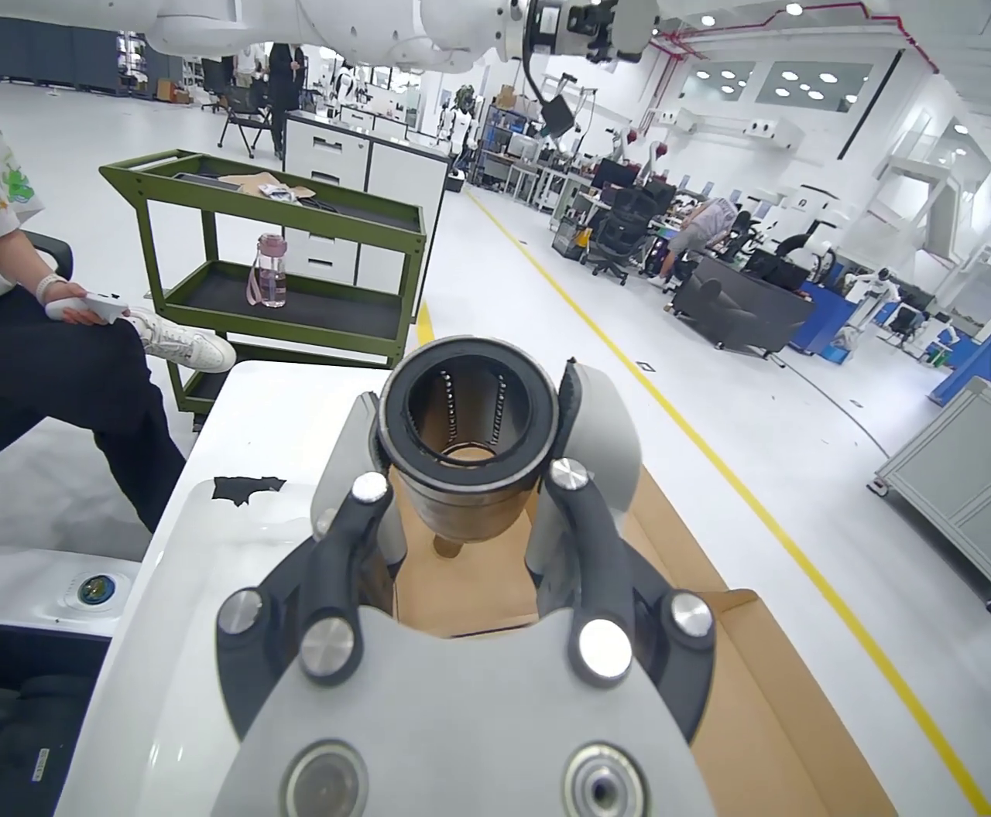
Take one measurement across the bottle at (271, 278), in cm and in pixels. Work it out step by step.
True size ≈ 21.4 cm
Endpoints: (271, 234), (271, 307)
Size in the image = 307 - 234 = 73 px
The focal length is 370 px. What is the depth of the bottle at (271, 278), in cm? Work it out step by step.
Depth = focal length × true size / size in the image = 370 × 21.4 / 73 = 108.5 cm
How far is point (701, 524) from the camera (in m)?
1.375
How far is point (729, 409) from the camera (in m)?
2.175
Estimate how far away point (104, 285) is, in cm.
162.6
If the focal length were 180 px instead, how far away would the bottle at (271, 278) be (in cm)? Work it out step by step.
Depth = focal length × true size / size in the image = 180 × 21.4 / 73 = 52.8 cm
